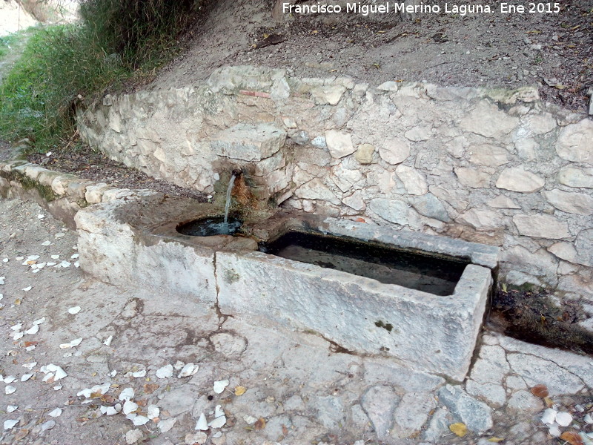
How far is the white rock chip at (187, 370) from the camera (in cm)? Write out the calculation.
Endpoints: (178, 375), (198, 367)
True size ≈ 10.7 cm
Apparent size = √((198 - 178)² + (375 - 367)²) = 22 px
Focal length ≈ 450 px
Distance from the camera = focal length × true size / apparent size = 450 × 10.7 / 22 = 218.9 cm
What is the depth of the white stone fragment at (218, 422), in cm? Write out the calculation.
Endpoints: (210, 427), (225, 416)
True size ≈ 7.8 cm
Apparent size = √((225 - 210)² + (427 - 416)²) = 19 px
Distance from the camera = focal length × true size / apparent size = 450 × 7.8 / 19 = 184.7 cm
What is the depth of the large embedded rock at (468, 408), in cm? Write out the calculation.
Endpoints: (445, 385), (490, 429)
True size ≈ 25.9 cm
Apparent size = √((490 - 445)² + (429 - 385)²) = 63 px
Distance from the camera = focal length × true size / apparent size = 450 × 25.9 / 63 = 185.0 cm
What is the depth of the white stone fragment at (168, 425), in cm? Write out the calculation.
Endpoints: (157, 428), (176, 419)
True size ≈ 8.8 cm
Apparent size = √((176 - 157)² + (428 - 419)²) = 21 px
Distance from the camera = focal length × true size / apparent size = 450 × 8.8 / 21 = 188.6 cm
